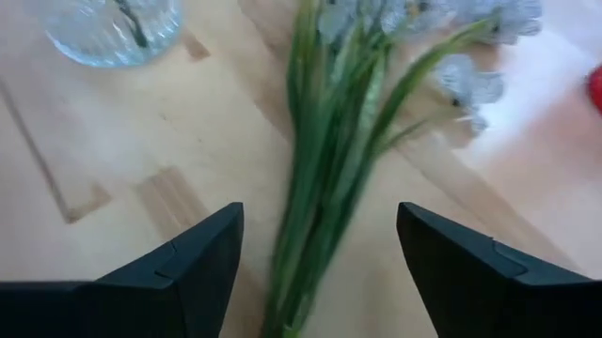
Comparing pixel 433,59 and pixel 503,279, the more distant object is pixel 433,59.
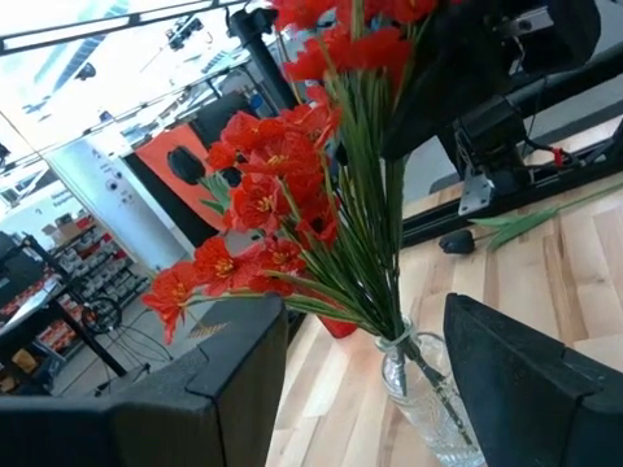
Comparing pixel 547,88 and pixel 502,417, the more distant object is pixel 547,88.
